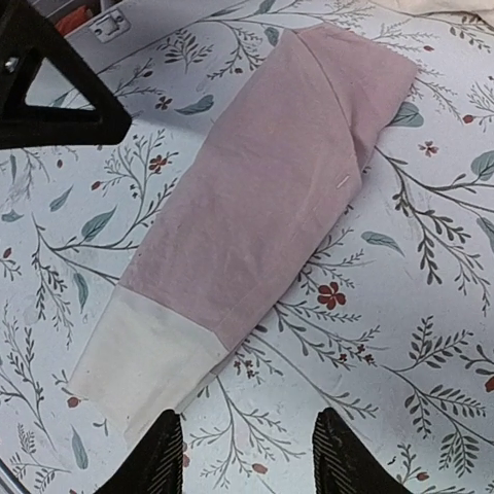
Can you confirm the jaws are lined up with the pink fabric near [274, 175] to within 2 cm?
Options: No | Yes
No
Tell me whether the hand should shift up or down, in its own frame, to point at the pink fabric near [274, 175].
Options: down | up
up
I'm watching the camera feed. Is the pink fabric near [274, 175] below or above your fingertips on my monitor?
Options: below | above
above
